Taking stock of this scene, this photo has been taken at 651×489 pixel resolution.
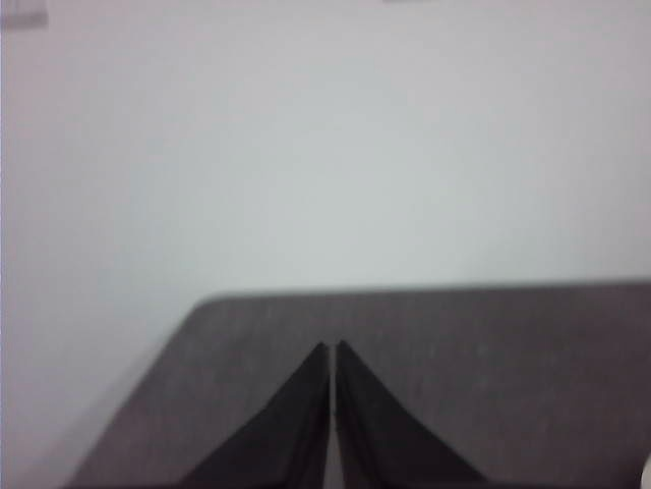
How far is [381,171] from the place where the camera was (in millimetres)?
717

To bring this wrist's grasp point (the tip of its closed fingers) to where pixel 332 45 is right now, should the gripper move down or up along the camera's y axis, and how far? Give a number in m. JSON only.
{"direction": "up", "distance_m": 0.313}

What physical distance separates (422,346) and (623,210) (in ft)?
1.328

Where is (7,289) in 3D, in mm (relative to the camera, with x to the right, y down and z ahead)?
(-546, 75, 778)

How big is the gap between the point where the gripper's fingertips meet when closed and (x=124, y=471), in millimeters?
430

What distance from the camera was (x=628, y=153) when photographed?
0.706m

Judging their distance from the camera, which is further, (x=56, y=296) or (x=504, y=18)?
(x=56, y=296)

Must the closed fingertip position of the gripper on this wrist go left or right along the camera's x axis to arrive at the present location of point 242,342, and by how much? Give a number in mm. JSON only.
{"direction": "left", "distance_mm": 131}

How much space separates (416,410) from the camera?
0.509 m

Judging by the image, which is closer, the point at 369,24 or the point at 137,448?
the point at 137,448

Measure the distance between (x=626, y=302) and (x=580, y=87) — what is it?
0.330 meters

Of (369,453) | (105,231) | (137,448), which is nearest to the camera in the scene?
(369,453)

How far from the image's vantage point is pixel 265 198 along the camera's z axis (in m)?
0.731

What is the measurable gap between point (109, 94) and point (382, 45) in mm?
403

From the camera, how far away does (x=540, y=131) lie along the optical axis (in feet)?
2.282

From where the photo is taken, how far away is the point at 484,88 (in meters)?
0.676

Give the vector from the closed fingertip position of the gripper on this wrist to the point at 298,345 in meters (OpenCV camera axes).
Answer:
(-0.049, 0.111, 0.521)

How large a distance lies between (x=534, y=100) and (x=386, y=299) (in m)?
0.375

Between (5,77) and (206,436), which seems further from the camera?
(5,77)

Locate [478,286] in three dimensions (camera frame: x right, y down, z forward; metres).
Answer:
(0.246, 0.071, 0.783)

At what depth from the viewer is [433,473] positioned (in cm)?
6.8

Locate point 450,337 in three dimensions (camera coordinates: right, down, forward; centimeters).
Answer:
(16.2, 12.8, 64.1)

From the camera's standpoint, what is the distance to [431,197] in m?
0.730

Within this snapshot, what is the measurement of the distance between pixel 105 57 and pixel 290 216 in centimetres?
34.8

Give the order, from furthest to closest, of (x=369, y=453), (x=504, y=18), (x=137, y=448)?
1. (x=504, y=18)
2. (x=137, y=448)
3. (x=369, y=453)

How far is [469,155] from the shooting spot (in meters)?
0.708

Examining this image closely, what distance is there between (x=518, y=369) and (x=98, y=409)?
734 mm
